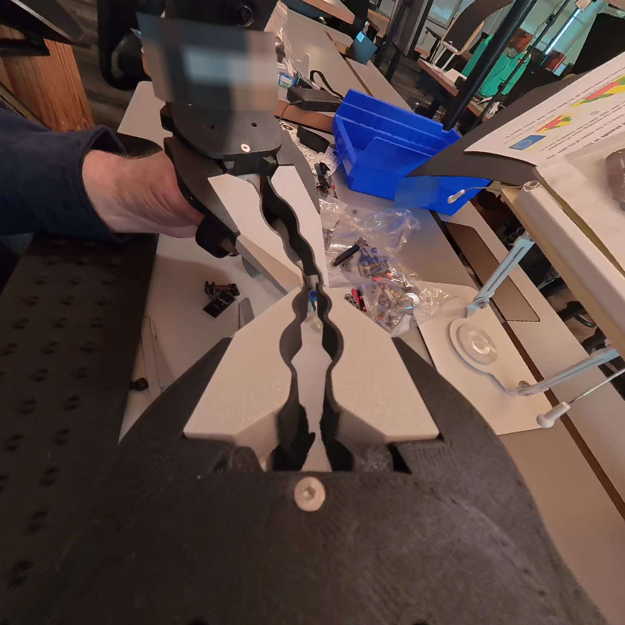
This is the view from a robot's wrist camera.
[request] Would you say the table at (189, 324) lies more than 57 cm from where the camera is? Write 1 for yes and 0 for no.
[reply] 0
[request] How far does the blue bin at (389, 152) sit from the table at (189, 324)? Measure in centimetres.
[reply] about 42.9 cm
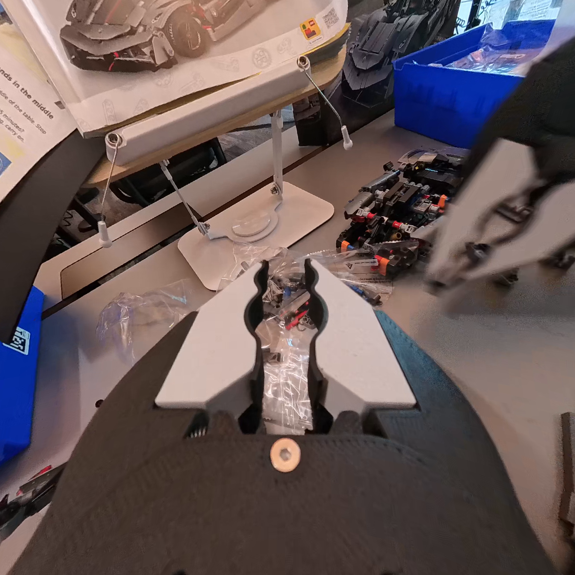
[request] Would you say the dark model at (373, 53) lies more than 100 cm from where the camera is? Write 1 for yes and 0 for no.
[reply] 0
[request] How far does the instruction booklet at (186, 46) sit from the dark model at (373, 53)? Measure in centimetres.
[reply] about 41.0 cm
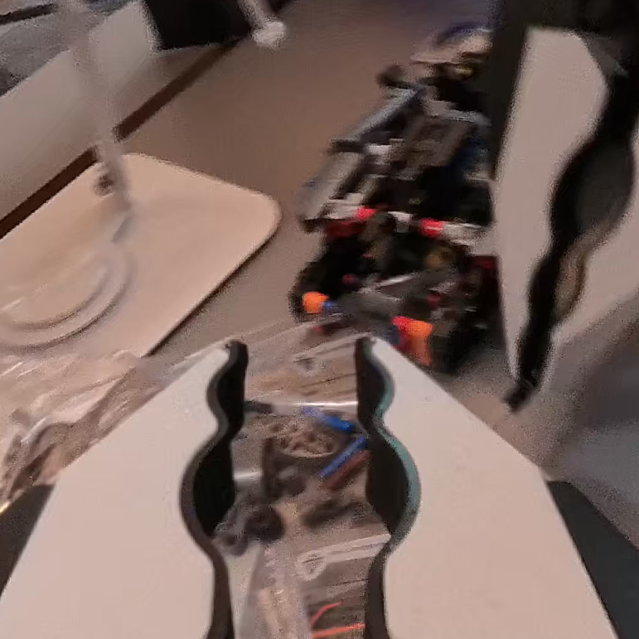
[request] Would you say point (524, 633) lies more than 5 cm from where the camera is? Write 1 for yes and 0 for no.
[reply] 1
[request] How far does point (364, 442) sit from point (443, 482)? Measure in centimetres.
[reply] about 17.2 cm
